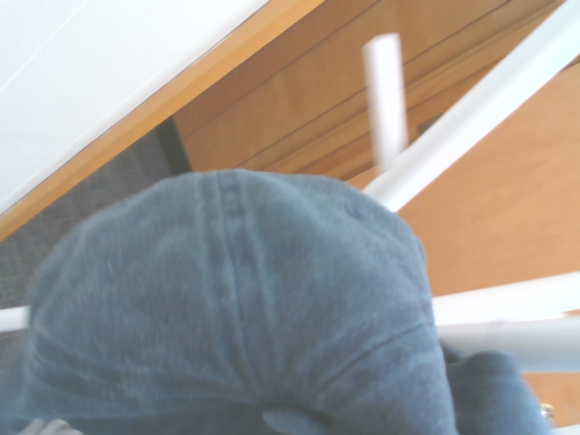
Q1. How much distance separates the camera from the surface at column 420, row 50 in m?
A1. roughly 1.51 metres

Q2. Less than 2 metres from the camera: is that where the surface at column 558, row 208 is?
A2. yes

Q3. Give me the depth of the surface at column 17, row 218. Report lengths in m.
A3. roughly 1.02 metres

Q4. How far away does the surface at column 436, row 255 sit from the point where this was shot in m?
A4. roughly 1.58 metres

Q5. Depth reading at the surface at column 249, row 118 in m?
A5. roughly 1.89 metres

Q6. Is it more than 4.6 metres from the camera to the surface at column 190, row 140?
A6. no

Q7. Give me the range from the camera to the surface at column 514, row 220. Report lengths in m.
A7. roughly 1.45 metres

